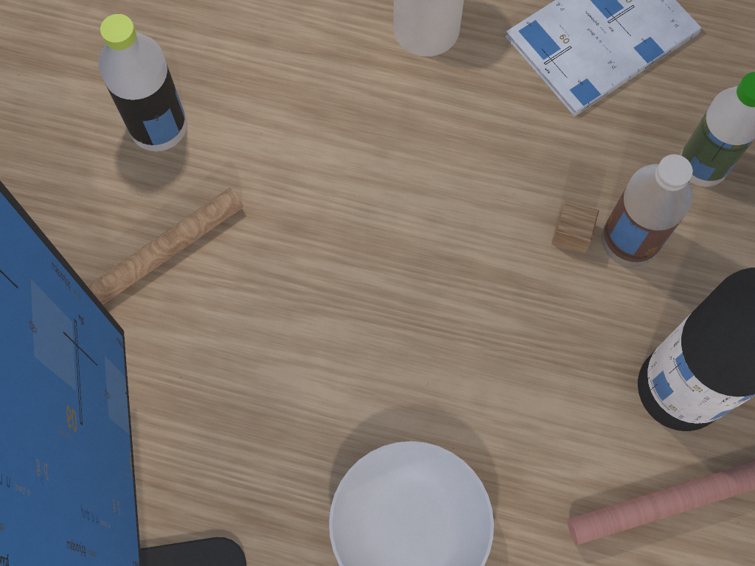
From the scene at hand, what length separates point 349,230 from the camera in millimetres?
1084

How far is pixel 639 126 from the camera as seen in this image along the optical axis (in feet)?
3.69

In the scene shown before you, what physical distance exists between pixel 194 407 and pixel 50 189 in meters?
0.29

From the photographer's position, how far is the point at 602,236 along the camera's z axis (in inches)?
42.49

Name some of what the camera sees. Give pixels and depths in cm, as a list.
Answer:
- cube (575, 227): 104.7 cm

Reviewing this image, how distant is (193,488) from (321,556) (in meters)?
0.14

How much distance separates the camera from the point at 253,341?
1.04 meters

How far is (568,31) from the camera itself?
115.0 centimetres

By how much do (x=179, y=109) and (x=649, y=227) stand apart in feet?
1.61

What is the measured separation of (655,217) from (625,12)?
0.32m

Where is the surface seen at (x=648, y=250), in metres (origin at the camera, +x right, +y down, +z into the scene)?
(0.269, -0.032, 1.028)

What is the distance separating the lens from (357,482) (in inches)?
38.58

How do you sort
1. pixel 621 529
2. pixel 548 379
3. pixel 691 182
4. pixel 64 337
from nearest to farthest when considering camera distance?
1. pixel 64 337
2. pixel 621 529
3. pixel 548 379
4. pixel 691 182

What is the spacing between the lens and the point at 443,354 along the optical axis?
104.1 cm

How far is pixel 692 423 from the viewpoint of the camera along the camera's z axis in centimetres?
98.1

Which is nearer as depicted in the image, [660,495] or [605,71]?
[660,495]

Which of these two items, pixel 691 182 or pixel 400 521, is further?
pixel 691 182

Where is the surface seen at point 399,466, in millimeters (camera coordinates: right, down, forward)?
(22, 175, 992)
